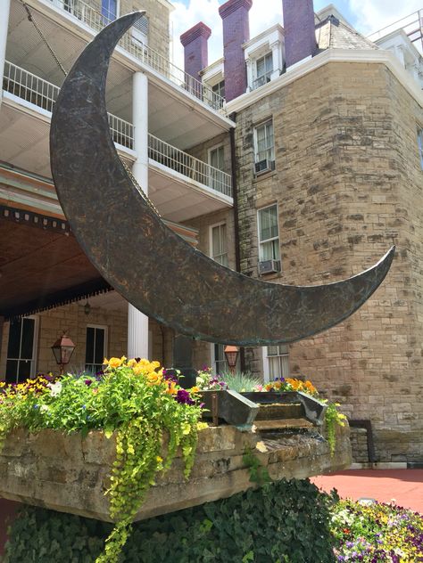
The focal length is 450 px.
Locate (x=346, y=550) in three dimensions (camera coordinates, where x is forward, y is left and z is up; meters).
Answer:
(4.02, -1.20, -2.41)

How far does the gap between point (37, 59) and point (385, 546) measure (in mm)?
13352

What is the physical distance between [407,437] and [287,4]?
530 inches

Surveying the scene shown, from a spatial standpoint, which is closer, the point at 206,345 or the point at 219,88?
the point at 206,345

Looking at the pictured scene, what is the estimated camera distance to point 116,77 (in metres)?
12.4

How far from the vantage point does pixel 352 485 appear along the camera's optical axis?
26.3ft

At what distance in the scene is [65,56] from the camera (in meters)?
11.9

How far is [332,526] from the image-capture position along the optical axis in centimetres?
436

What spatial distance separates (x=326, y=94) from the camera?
501 inches

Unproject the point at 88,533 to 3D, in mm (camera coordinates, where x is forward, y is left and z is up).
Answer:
(3156, 859, -1764)

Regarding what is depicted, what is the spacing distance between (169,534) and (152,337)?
44.5 feet

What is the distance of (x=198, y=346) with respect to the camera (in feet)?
47.0

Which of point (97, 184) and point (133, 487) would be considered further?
point (97, 184)

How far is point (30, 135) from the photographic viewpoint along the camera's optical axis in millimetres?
10367

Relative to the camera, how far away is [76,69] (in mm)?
3064

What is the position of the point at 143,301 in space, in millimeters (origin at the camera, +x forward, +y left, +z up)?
(3131, 474, -139)

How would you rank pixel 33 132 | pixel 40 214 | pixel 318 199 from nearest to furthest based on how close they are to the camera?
pixel 40 214, pixel 33 132, pixel 318 199

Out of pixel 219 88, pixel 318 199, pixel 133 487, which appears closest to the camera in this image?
pixel 133 487

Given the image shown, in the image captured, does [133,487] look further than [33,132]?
No

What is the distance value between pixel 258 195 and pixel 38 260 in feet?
23.4

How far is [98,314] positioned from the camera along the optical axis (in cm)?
1525

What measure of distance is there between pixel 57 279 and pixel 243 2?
39.5ft

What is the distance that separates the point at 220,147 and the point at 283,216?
4.12 meters
